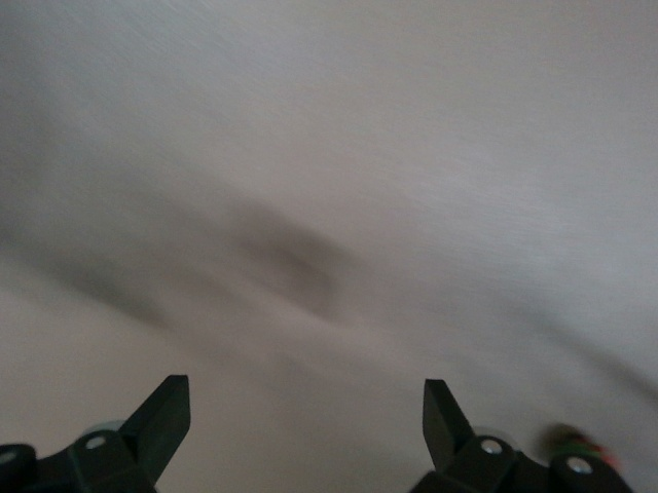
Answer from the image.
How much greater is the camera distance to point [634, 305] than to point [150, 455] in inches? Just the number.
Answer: 3.5
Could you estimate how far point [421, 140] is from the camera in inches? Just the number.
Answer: 7.1
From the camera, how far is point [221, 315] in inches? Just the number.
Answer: 7.9
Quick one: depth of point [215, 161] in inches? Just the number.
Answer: 7.1
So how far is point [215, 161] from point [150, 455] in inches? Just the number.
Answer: 4.7
